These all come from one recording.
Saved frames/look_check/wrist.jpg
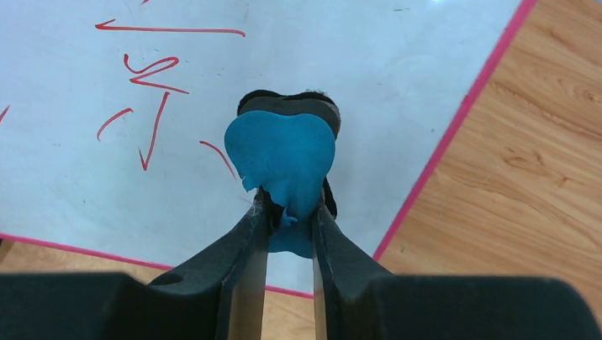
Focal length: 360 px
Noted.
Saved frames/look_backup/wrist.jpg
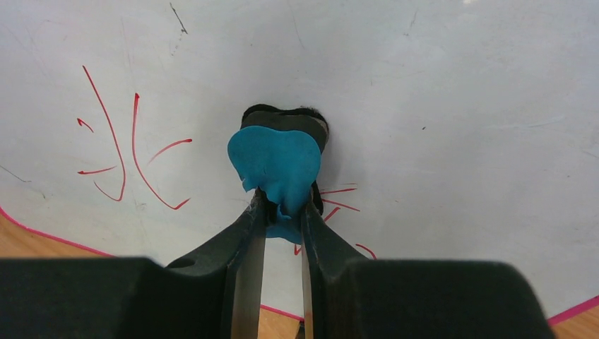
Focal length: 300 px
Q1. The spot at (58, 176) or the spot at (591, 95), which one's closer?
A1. spot at (591, 95)

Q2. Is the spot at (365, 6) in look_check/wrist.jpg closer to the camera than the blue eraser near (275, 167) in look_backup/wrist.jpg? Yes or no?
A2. no

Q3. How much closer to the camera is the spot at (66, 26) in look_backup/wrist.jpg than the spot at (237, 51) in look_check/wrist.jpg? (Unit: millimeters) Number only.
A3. 40

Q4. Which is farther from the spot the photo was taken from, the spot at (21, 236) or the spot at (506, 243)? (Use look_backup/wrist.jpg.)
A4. spot at (21, 236)

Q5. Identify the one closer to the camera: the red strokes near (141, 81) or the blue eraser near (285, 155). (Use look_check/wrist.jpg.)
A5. blue eraser

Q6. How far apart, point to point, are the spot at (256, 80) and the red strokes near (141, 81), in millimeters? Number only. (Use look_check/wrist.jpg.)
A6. 58

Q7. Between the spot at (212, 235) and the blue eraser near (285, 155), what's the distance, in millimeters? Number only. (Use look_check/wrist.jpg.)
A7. 143

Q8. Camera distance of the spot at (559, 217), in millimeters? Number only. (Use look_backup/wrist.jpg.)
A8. 121

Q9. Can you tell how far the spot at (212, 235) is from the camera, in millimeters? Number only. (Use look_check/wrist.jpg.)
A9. 242

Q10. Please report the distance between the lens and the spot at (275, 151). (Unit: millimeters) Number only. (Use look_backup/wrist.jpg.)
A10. 117

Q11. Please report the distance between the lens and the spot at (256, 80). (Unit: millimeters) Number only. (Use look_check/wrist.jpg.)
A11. 174

